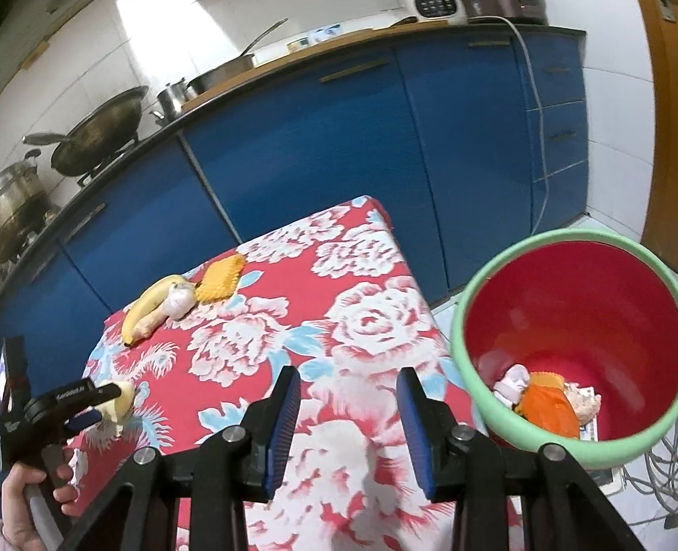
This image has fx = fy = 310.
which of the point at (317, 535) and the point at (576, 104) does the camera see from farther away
the point at (576, 104)
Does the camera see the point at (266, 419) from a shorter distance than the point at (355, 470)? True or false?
true
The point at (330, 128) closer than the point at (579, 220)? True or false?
true
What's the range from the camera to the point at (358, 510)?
5.6 in
